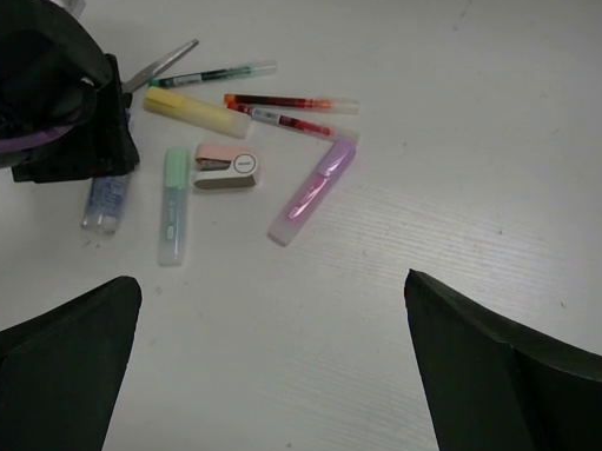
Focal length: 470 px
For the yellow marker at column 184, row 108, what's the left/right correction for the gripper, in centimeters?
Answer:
10.0 centimeters to the left, approximately.
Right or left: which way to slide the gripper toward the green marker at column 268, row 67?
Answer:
That's left.
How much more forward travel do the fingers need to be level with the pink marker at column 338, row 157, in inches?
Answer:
Around 10.2 inches forward.
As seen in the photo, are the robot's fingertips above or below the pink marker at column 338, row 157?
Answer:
The robot's fingertips appear below the pink marker at column 338, row 157 in the photo.
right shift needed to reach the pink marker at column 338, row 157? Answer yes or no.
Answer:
yes
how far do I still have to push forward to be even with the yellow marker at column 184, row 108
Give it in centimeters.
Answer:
The yellow marker at column 184, row 108: 32.1 centimeters.
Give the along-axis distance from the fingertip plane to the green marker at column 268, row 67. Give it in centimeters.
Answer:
37.3 centimeters more.
